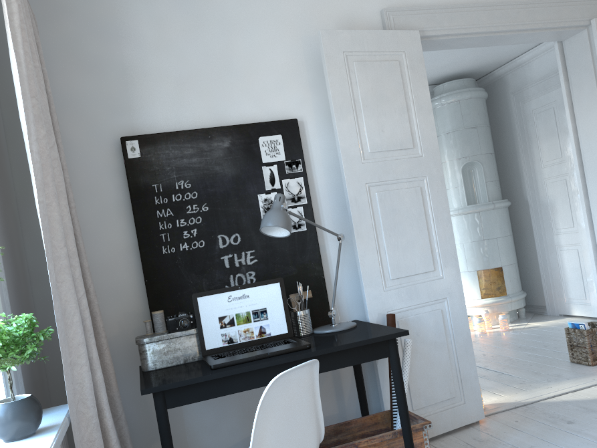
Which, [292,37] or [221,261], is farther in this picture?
[292,37]

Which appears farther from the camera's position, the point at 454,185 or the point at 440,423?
the point at 454,185

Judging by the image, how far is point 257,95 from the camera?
3.32 m

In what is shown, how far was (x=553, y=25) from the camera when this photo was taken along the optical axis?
385 cm

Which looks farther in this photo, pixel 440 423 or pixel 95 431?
pixel 440 423

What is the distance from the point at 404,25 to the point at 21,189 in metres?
2.32

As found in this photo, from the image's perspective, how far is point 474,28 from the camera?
12.1 ft

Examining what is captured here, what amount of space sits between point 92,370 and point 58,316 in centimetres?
31

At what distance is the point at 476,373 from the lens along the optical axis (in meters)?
3.45

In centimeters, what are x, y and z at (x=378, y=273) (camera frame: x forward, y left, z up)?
(325, -44, -27)

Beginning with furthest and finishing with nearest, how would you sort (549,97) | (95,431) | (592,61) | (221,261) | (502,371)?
(549,97) → (502,371) → (592,61) → (221,261) → (95,431)

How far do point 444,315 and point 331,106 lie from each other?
4.45 feet

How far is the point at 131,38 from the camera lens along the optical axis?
3.16m

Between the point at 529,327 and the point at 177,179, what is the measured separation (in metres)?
4.34

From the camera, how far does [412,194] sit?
11.1 feet

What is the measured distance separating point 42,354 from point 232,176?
1.30 m

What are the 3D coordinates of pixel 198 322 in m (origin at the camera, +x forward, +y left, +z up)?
(2.75, 0.46, -0.46)

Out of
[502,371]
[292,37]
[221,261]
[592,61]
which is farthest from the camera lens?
[502,371]

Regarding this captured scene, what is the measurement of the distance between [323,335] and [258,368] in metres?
0.55

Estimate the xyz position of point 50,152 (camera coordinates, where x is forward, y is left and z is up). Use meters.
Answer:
(2.33, 0.96, 0.28)

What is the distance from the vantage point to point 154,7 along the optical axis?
3.21 meters

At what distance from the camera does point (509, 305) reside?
635cm

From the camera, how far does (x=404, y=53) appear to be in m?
3.48
